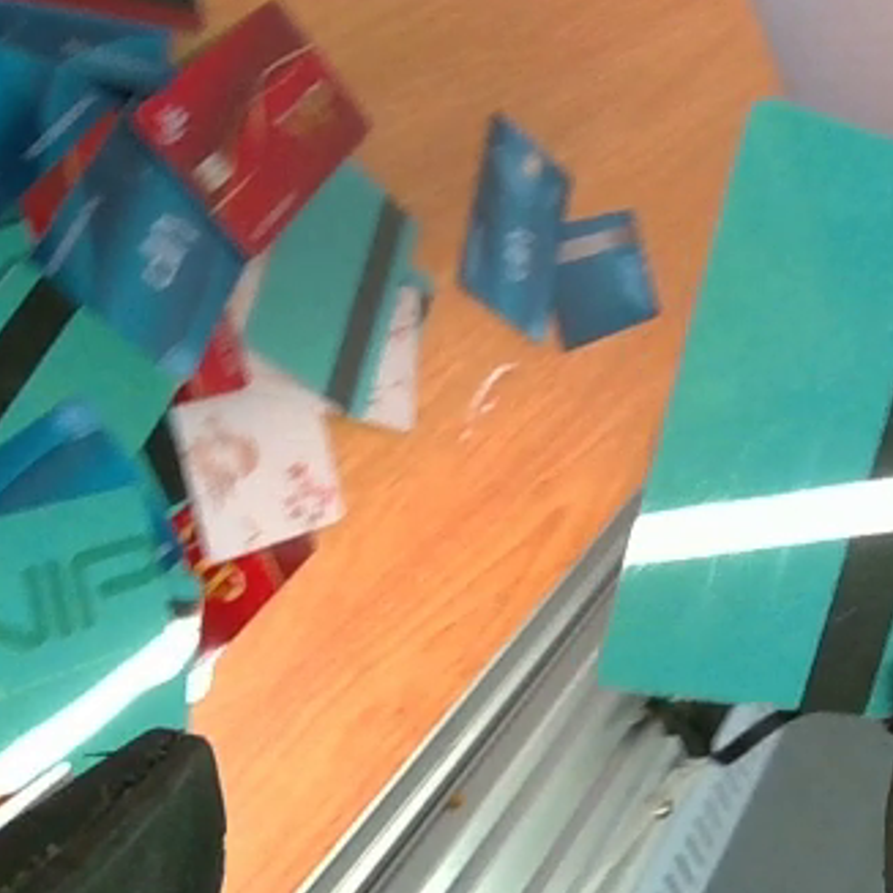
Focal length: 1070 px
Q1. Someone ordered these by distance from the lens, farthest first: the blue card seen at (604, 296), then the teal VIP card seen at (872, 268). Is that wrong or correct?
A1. Correct.

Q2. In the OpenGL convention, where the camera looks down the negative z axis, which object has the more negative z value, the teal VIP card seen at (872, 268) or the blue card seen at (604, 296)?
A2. The blue card.

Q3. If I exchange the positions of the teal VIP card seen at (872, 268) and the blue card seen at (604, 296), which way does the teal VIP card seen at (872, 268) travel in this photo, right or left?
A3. Left.

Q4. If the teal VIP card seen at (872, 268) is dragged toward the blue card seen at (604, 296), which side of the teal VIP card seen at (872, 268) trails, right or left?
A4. Right.

